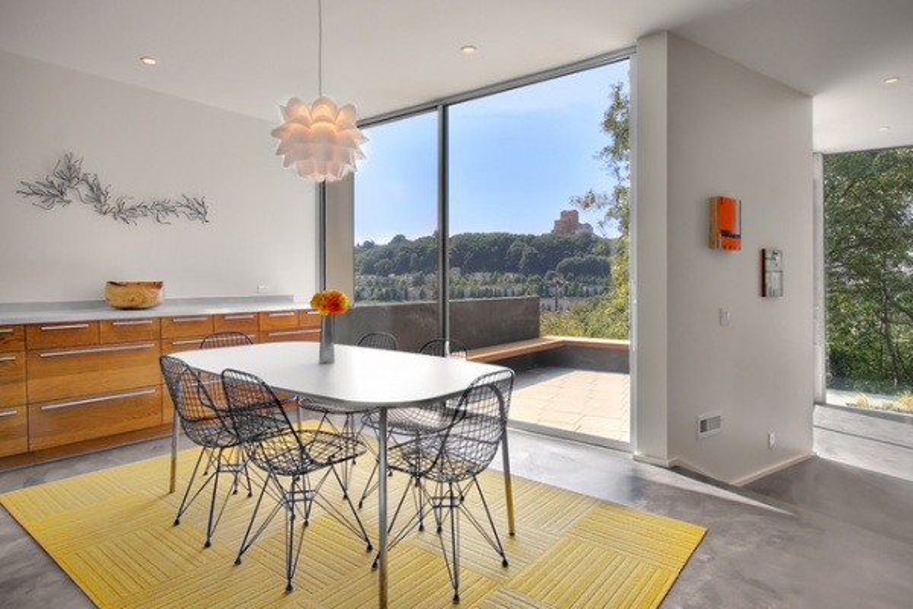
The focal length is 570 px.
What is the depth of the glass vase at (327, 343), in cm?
305.1
